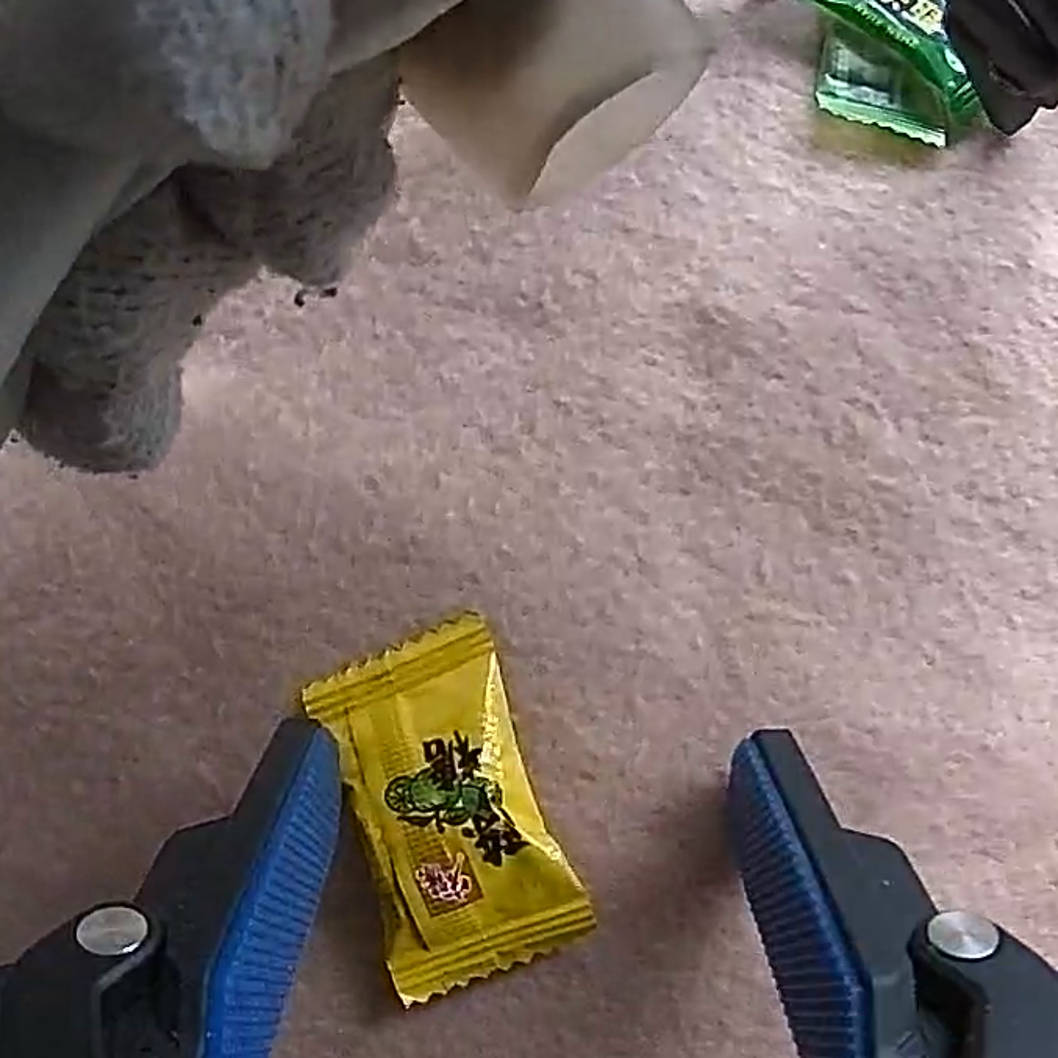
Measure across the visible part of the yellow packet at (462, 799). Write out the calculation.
Physical span ≈ 2.2 cm
Edges: (365, 836), (526, 776)
Apparent span = √((526 - 365)² + (836 - 776)²) = 172 px
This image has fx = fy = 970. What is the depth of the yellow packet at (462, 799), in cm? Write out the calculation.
Distance from the camera = focal length · physical span / apparent span = 970 · 2.2 / 172 = 12.4 cm
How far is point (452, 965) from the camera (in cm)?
11.4
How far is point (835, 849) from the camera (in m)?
0.094
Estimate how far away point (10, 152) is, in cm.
5.5
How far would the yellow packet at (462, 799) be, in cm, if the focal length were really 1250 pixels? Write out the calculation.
Distance from the camera = focal length · physical span / apparent span = 1250 · 2.2 / 172 = 16.0 cm
